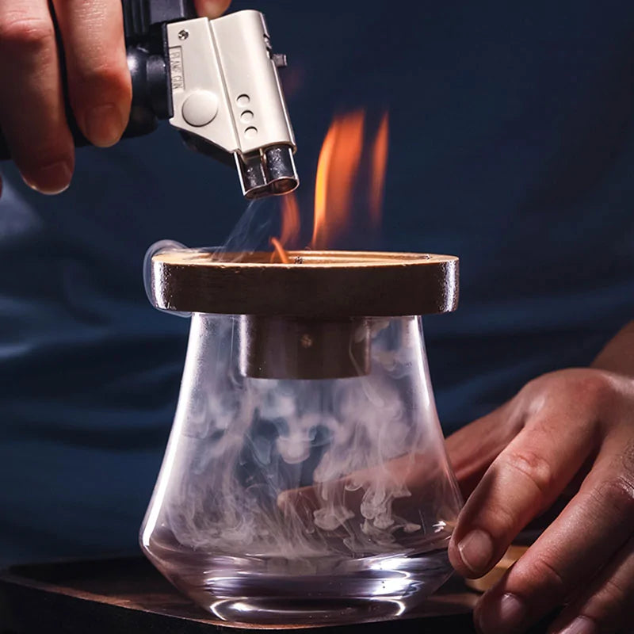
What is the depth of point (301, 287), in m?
0.535
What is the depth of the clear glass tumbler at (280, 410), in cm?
55.3
